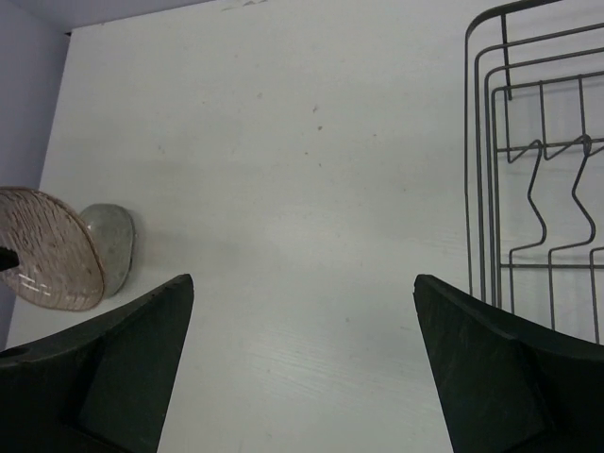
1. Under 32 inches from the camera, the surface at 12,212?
yep
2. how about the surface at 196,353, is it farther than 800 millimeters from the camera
nope
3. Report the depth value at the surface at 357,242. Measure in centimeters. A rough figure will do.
42 centimeters
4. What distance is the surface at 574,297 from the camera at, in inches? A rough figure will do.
13 inches
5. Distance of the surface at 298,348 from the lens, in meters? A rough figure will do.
0.43 meters
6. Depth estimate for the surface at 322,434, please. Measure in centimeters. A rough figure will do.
40 centimeters
